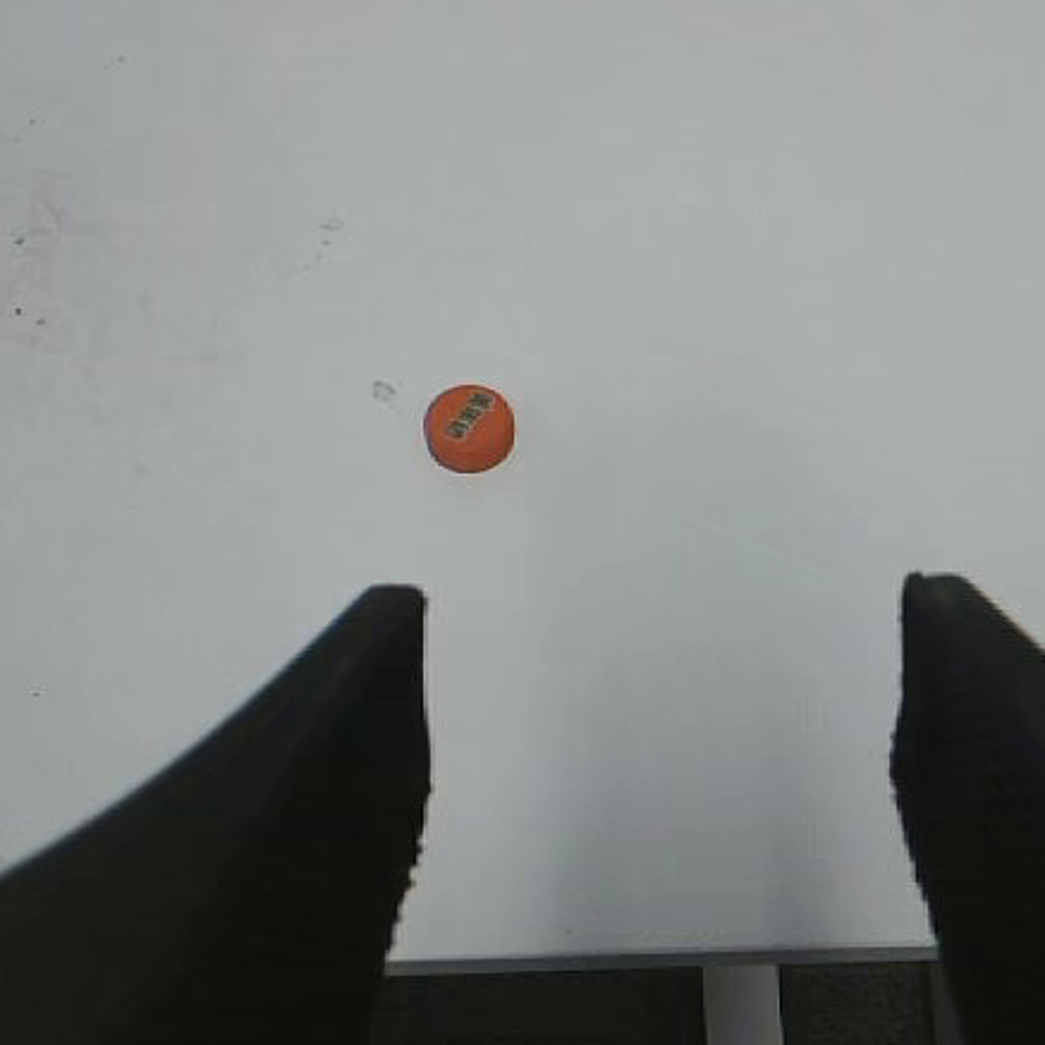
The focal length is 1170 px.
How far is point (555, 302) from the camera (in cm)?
43.2
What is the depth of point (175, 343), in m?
0.406
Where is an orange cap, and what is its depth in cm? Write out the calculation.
Position in the image: (472, 429)
Opposite edges: (424, 429), (512, 429)
Size in the image = 512 - 424 = 88 px
True size: about 2.8 cm
Depth = focal length * true size / size in the image = 1170 * 2.8 / 88 = 37.2 cm
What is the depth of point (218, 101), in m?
0.481
